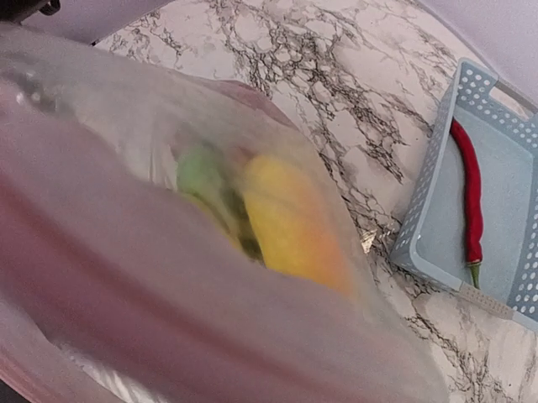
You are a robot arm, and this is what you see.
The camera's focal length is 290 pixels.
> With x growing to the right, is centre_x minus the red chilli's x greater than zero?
no
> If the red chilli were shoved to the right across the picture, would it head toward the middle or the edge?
the edge
